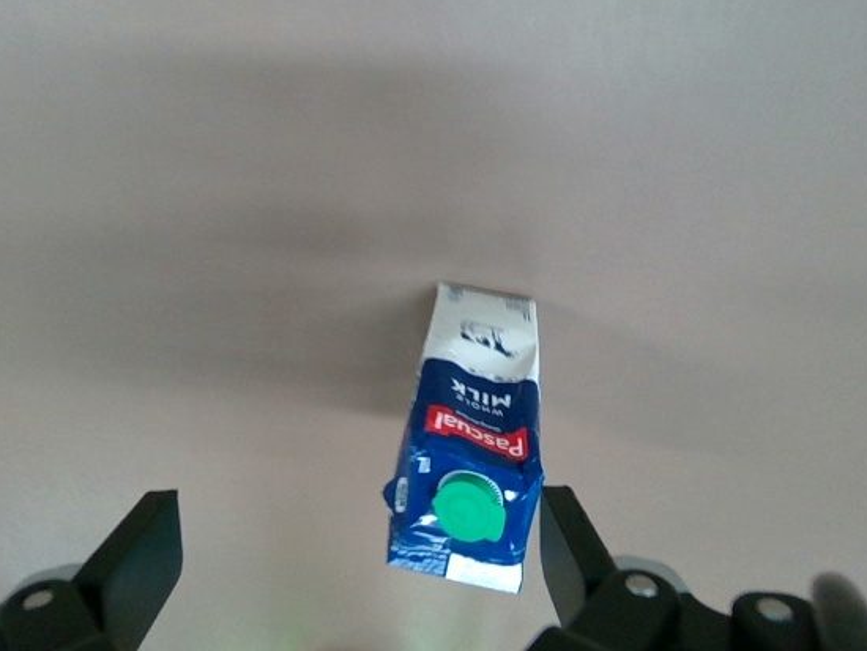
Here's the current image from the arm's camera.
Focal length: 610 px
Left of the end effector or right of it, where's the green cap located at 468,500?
right
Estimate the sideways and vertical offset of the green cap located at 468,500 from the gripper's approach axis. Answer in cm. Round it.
right by 4 centimeters / down by 6 centimeters
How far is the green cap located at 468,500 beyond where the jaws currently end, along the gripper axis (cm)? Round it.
12 centimeters
